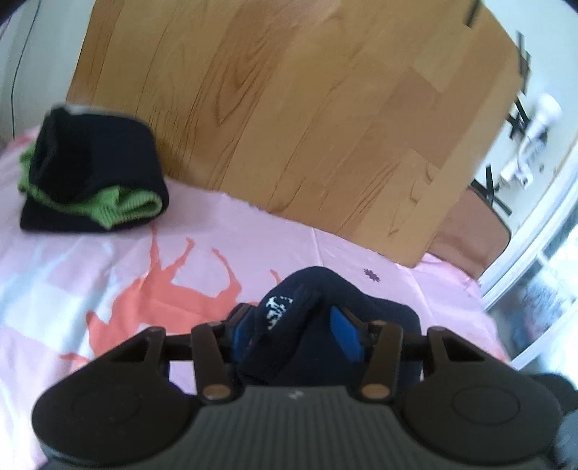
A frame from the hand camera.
> Work out how far the spot at <129, 195> is from the camera's viewpoint. Answer in centimeters.
The image puts the spot at <129, 195> at a depth of 23.4 centimeters.
> Tell me the distance from the viewpoint to the spot at <201, 143>. Answer in centimeters.
From where the picture was taken, the spot at <201, 143> is about 37.7 centimeters away.
> distance camera the spot at <155, 233>
Answer in centimeters.
Along the camera's viewing axis, the spot at <155, 233> is 27.5 centimeters out.
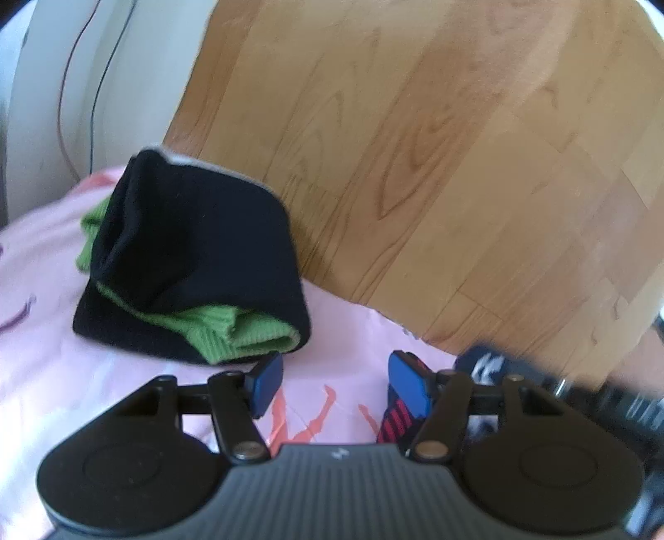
> Work out how far the spot at <473, 411> is from the camera's viewpoint. Answer in centimeters.
The image puts the spot at <473, 411> at a depth of 8.5 centimeters.
> Tell me the distance from the viewpoint to the spot at <387, 455>. Answer in centimeters.
From where the picture was taken, the spot at <387, 455> is about 5.8 centimeters away.
> distance camera the spot at <165, 192>
Answer in centimeters.
Along the camera's viewing axis, the spot at <165, 192> is 20.5 centimeters out.
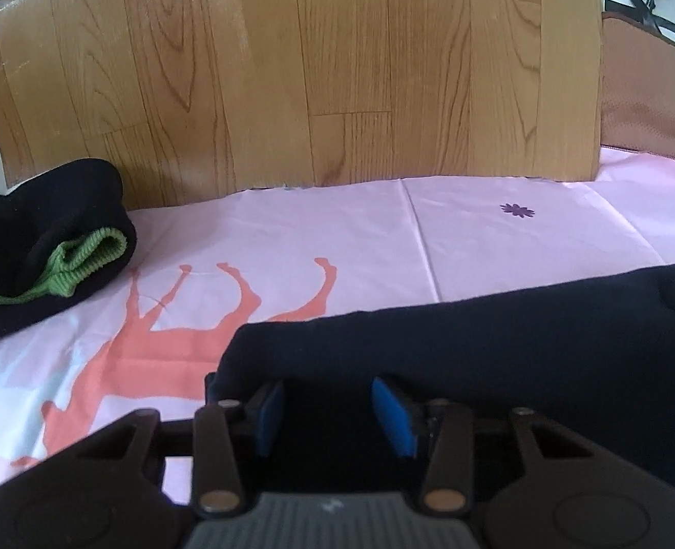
> Work out how far the spot at <75, 65> is from the camera's viewpoint. Answer in centimeters.
The image puts the spot at <75, 65> at a depth of 30.0 centimeters.
> Tell me the distance from the viewpoint to the spot at <362, 15>. Answer in centimeters.
From where the picture was taken, the spot at <362, 15> is about 31.4 centimeters away.
> distance camera the spot at <287, 296>
Answer in centimeters.
Along the camera's viewing axis, the spot at <287, 296> is 25.0 centimeters out.
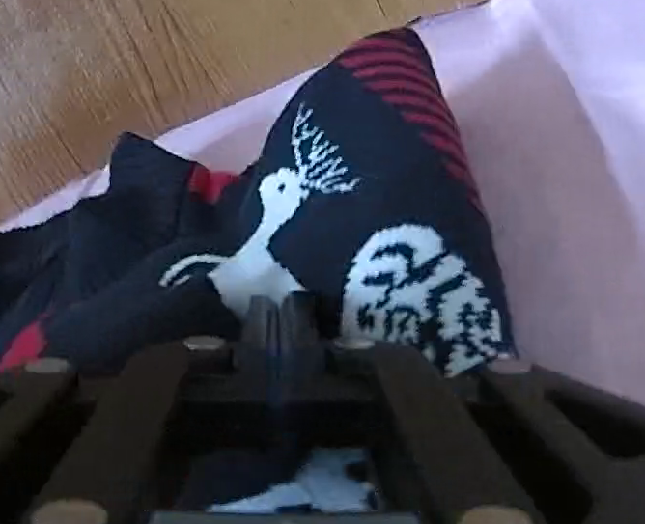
> Work out how far the spot at <182, 350> is from the camera's viewpoint. Answer in centimeters.
The image puts the spot at <182, 350> at a depth of 10.1 centimeters.
> Tell me the distance from the viewpoint to the spot at <466, 486>. Answer in centimeters.
From where the picture was taken, the spot at <466, 486> is about 6.6 centimeters away.
> distance camera the spot at <230, 106>
Answer in centimeters.
Along the camera's viewing axis, the spot at <230, 106> is 30.6 centimeters out.
